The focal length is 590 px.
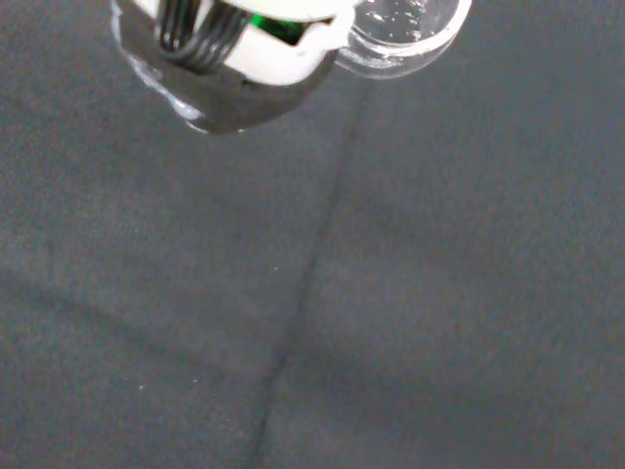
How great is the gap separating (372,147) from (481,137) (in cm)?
7.0

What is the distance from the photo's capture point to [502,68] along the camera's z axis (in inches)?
13.76

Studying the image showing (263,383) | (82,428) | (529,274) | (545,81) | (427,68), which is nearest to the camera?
(82,428)

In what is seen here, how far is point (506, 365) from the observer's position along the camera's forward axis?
0.26 metres

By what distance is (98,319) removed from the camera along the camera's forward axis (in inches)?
7.86

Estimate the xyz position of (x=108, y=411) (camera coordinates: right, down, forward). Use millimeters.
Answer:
(-65, 55, 189)

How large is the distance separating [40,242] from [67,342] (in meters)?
0.04

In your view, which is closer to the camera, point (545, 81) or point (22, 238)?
point (22, 238)

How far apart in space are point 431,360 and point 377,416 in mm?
35

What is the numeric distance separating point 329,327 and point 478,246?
0.09 m

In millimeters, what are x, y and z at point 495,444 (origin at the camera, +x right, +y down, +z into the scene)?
(71, 82, 236)

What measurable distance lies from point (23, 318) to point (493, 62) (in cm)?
28.2

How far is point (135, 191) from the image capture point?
8.89 inches

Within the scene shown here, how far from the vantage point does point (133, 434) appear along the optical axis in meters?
0.19

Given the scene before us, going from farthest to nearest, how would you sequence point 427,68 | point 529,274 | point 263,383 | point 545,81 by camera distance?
1. point 545,81
2. point 427,68
3. point 529,274
4. point 263,383

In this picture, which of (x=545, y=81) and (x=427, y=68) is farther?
(x=545, y=81)

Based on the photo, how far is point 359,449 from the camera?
8.40 inches

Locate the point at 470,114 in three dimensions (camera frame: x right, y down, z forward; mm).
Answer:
(83, -65, 321)

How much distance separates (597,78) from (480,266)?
0.614 ft

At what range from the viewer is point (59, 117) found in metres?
0.23

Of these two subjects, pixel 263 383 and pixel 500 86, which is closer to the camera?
pixel 263 383

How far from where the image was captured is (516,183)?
31.0 centimetres

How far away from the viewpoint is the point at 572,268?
0.30m
